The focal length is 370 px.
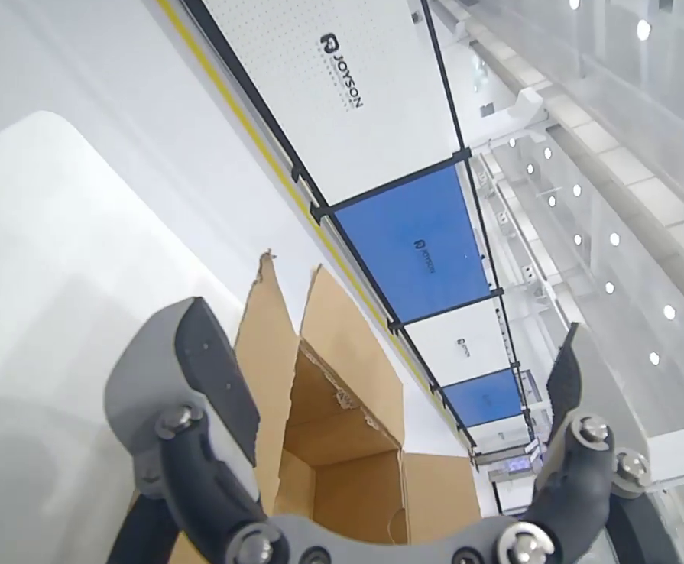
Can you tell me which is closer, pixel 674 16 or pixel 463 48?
pixel 674 16

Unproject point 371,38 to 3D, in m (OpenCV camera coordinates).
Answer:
(0.152, -1.305, 2.007)

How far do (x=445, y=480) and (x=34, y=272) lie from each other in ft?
1.872

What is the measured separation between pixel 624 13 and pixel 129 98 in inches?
268.25

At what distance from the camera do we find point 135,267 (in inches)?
17.30

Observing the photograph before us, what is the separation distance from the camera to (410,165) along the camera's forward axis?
2.472 metres

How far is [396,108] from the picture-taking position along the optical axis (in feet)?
7.340

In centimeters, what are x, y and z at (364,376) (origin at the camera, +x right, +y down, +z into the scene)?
(3.0, 12.9, 49.1)

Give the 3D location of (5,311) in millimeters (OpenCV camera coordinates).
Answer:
(-267, 24, 311)

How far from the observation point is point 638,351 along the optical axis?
5504 millimetres

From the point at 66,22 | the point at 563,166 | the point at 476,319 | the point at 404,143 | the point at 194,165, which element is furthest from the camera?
the point at 563,166

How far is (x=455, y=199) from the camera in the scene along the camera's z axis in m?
2.624

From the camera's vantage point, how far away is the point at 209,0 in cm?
195.4

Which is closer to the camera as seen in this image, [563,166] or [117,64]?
[117,64]

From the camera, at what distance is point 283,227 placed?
225.3 cm

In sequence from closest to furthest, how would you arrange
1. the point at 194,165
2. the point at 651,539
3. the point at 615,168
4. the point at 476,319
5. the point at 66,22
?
the point at 651,539, the point at 66,22, the point at 194,165, the point at 476,319, the point at 615,168

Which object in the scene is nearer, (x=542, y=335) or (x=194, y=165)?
(x=194, y=165)

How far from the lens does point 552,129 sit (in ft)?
23.312

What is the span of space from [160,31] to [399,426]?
2009mm

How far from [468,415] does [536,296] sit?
276.4 cm

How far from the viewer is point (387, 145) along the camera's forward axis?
239.7 centimetres

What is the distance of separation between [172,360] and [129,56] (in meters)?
1.851

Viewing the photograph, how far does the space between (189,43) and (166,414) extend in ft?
7.648
